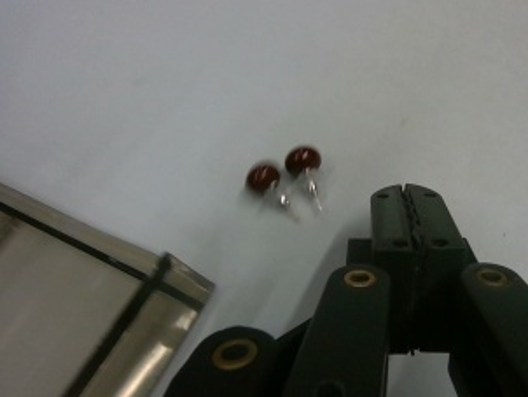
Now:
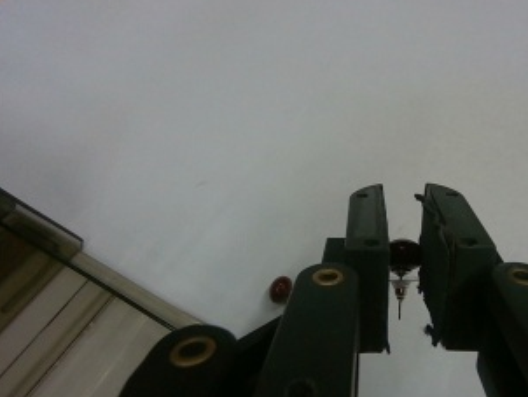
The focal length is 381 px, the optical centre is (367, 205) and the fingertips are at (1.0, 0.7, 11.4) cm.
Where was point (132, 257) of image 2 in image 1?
[46, 175]
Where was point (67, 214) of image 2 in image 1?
out of view
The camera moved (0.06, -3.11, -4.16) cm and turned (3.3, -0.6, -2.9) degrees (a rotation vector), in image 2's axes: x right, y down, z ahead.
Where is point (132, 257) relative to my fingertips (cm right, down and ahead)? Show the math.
Same point in image 1: (46, 175)
Lens distortion: small
Without the rotation = (46, 175) rotated by (-3.3, 0.6, 2.9) degrees = (55, 181)
Parallax in x = 55 − 132 = -77 px
Pixels from centre = 55 − 367 = -312 px
Depth = (focal length × move right − pixels from centre × move ahead) ÷ parallax = (381 × 0.06 − (-312) × (-4.16)) ÷ (-77) = (22.86 − 1297.92) ÷ (-77) = -1275.06 ÷ (-77) = 16.6 cm
Right of the camera = (x − centre x) × depth ÷ focal length = (132 − 367) × 16.6 ÷ 381 = -10.2 cm
Down from the camera = (y − centre y) × depth ÷ focal length = (257 − 205) × 16.6 ÷ 381 = 2.3 cm
From the fingertips = (right, down, depth) − fingertips = (-10.2, 2.3, 16.6) − (1.0, 0.7, 11.4) = (-11.2, 1.6, 5.2) cm
Is that point where the fingertips would close? no
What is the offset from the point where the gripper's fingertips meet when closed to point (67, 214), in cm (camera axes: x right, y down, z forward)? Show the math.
Same point in image 1: out of view, so can't triangulate
Estimated depth ≈ 17.6 cm
Right of the camera = (x − centre x) × depth ÷ focal length = (67 − 367) × 17.6 ÷ 381 = -13.9 cm
Down from the camera = (y − centre y) × depth ÷ focal length = (214 − 205) × 17.6 ÷ 381 = 0.4 cm
From the fingertips = (right, down, depth) − fingertips = (-13.9, 0.4, 17.6) − (1.0, 0.7, 11.4) = (-14.9, -0.3, 6.2) cm
Is that point where the fingertips would close? no
